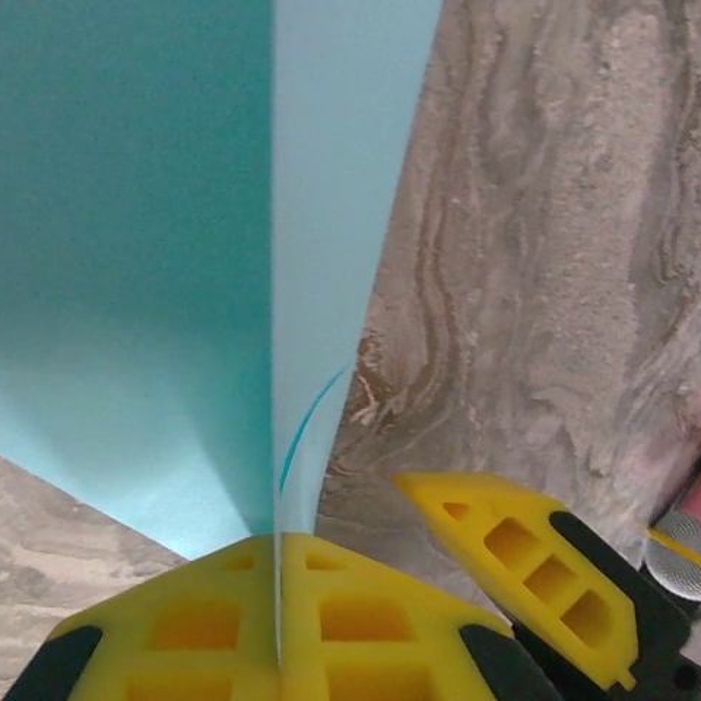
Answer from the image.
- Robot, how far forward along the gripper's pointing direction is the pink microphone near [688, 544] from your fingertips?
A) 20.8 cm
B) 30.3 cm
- A
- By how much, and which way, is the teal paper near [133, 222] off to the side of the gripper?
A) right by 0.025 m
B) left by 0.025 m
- B
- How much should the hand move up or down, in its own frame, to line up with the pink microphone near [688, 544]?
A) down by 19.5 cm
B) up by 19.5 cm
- A
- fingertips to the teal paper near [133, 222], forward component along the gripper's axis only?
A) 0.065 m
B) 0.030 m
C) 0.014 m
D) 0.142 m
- B
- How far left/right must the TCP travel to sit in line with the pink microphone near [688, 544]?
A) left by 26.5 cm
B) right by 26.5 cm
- B
